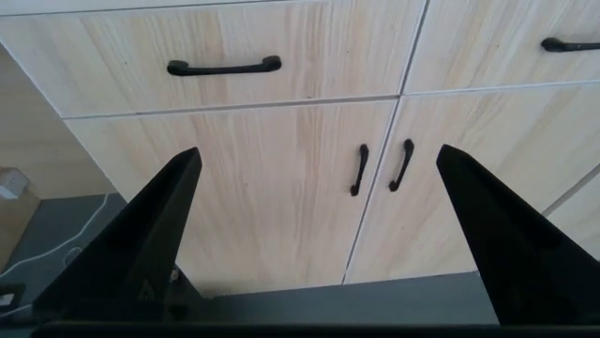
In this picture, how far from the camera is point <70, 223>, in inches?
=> ~45.6 in
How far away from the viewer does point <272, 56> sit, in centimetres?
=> ~36.7 cm
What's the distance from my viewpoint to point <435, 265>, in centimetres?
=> ~97.4 cm
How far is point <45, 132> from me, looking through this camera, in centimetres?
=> ~107.2 cm
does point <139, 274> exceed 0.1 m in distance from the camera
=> no
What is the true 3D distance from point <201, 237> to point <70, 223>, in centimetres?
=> ~73.8 cm
